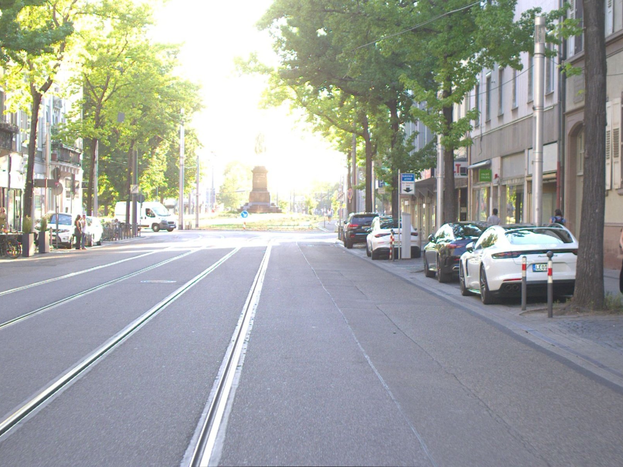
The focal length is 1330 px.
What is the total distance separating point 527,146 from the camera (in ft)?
164

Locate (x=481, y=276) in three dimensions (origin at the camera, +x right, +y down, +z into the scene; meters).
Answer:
(3.29, 0.82, 25.82)

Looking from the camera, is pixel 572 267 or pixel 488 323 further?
pixel 572 267

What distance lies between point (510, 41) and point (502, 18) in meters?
3.30

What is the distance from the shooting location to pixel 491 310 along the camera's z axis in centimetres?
2190

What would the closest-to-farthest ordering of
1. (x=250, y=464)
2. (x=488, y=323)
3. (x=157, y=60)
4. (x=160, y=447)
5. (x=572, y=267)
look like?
(x=250, y=464) < (x=160, y=447) < (x=488, y=323) < (x=572, y=267) < (x=157, y=60)

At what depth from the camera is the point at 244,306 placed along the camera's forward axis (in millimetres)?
21279

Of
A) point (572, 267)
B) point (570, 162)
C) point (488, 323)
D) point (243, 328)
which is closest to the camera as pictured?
point (243, 328)

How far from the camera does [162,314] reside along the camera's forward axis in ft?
64.3

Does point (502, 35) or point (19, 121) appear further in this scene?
point (19, 121)

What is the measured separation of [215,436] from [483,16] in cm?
3005

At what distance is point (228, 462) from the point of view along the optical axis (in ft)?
26.6

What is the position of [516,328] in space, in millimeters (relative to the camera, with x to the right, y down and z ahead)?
(2861, 1312, 18612)

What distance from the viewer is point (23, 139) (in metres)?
66.5

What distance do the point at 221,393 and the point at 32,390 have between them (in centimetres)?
158

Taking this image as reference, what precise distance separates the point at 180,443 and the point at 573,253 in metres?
14.9

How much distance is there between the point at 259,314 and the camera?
20335mm

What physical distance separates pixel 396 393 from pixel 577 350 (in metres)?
5.19

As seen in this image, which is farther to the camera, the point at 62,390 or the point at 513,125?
the point at 513,125

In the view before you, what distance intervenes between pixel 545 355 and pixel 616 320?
4.26 m

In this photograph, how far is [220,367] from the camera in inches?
518

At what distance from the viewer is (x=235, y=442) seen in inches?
350

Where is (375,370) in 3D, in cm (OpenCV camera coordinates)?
(62, 132, 1290)
